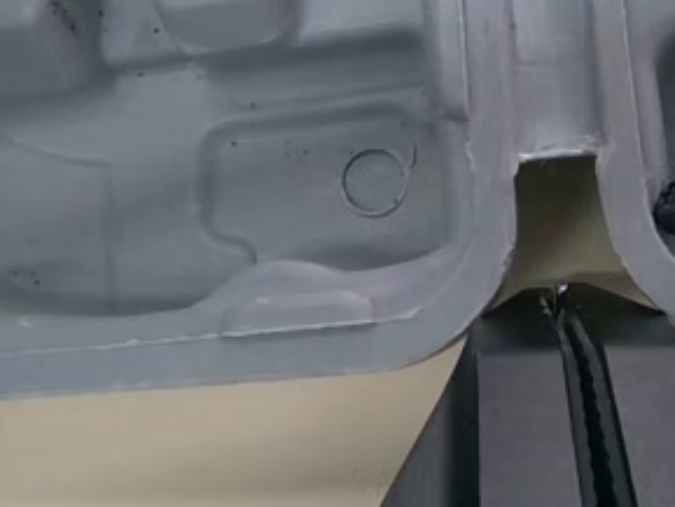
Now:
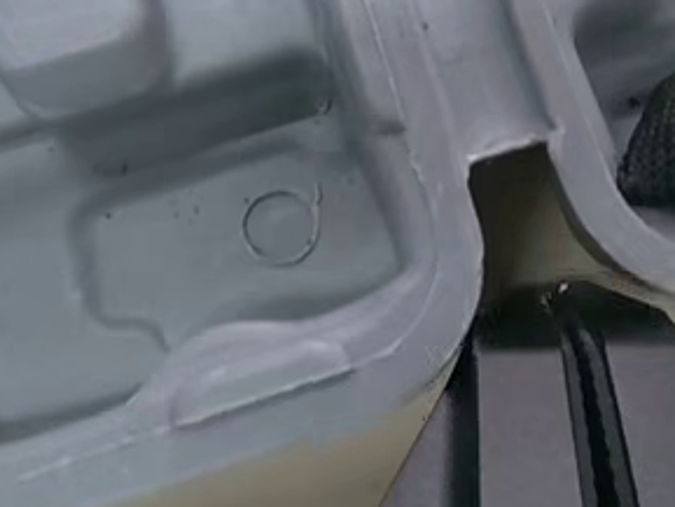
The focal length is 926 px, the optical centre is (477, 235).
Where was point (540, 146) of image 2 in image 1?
[591, 157]
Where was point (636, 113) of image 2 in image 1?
out of view
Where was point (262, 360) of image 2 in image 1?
[303, 297]
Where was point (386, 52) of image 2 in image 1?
[468, 46]
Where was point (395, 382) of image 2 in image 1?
[407, 343]
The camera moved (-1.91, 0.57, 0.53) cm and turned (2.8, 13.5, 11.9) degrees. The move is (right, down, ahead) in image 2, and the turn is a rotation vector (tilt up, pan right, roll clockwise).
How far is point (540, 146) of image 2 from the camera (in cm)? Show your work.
In image 1: (591, 157)
Lens distortion: small
With the camera's turn undone = (591, 157) rotated by (-2.8, -13.5, -11.9) degrees = (359, 203)
Parallax in x = 359 - 540 = -181 px
Pixels from centre = 359 - 477 = -118 px
Depth = (focal length · move right - pixels from centre · move ahead) / parallax = (926 · (-1.91) - (-118) · 0.53) / (-181) = (-1768.66 - (-62.54)) / (-181) = -1706.12 / (-181) = 9.4 cm
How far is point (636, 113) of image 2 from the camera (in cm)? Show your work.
In image 1: out of view, so can't triangulate
Depth by eye ≈ 10.3 cm
